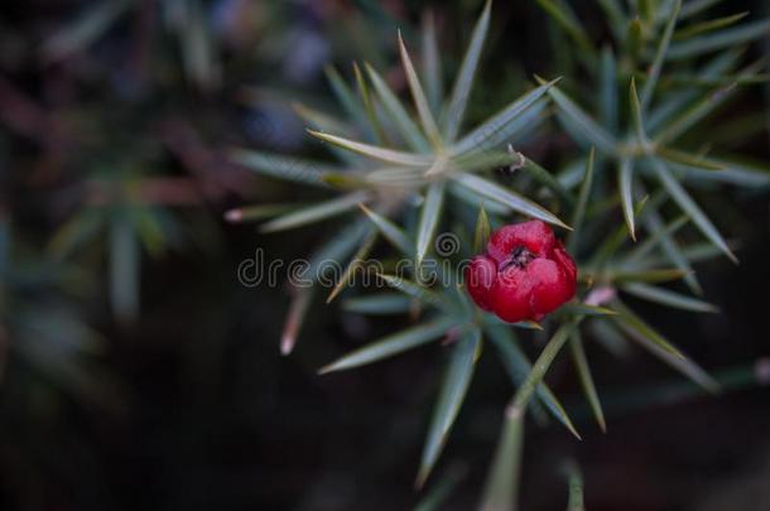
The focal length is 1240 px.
i need the depth for the red juniper cone
Use cm. Format: JSON
Answer: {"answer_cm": 10.4}
Can you estimate how wide the out-of-focus leaf at pixel (x=450, y=399) actually is? Use cm. Format: JSON
Answer: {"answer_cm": 0.2}
How long is the out-of-focus leaf at pixel (x=450, y=399) physically? Use cm. Format: JSON
Answer: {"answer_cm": 1.6}
What's the length of the vector from the out-of-focus leaf at pixel (x=450, y=399) to the red juniper cone at pixel (x=521, y=273)? Use cm. Format: JSON
Answer: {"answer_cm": 1.6}
